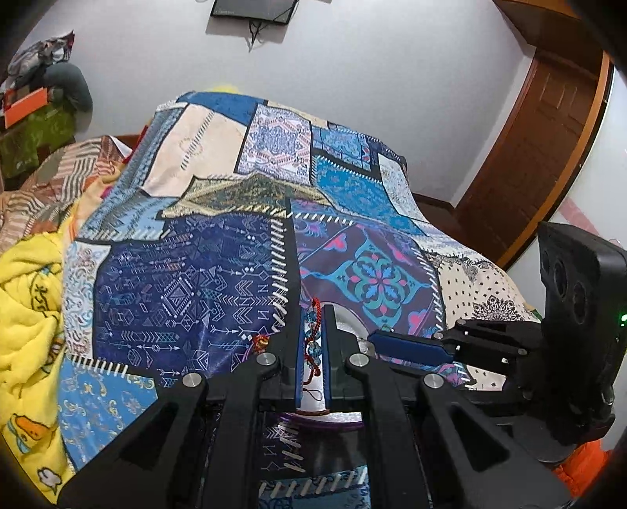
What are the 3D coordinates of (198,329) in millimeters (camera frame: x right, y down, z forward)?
(-88, 58, 161)

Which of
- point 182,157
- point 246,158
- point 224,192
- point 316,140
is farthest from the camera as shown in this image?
point 316,140

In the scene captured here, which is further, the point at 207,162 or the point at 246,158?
the point at 246,158

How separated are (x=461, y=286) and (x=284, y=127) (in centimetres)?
56.5

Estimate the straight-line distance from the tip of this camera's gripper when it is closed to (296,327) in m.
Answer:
0.034

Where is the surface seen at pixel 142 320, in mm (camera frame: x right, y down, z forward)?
(-145, 57, 159)

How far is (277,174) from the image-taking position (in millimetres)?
476

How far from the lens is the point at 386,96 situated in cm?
123.5

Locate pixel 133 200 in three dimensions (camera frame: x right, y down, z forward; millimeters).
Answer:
(-268, -77, 277)

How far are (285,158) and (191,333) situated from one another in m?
0.466

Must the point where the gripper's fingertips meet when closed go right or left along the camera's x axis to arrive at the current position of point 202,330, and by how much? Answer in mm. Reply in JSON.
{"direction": "left", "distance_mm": 84}

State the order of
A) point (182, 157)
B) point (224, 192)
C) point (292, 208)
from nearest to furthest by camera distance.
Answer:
point (292, 208), point (224, 192), point (182, 157)

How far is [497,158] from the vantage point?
149.9 centimetres

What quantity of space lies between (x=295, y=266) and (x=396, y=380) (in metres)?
0.168

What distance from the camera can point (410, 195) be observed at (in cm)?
69.1

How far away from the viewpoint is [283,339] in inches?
3.60

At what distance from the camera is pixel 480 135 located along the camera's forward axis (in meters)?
1.533

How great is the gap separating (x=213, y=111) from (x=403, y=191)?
578 mm

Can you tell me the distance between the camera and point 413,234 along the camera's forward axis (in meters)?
0.472

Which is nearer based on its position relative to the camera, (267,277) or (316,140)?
(267,277)

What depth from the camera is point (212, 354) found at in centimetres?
15.2

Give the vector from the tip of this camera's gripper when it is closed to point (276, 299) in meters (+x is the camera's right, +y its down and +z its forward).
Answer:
(-0.031, 0.005, 0.067)

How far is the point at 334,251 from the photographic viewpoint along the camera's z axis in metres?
0.261

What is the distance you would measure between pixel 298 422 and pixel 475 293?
1.124ft

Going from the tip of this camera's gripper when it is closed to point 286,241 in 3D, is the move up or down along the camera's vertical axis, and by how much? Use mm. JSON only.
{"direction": "up", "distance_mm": 46}

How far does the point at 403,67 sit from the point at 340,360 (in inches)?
64.43

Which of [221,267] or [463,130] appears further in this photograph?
[463,130]
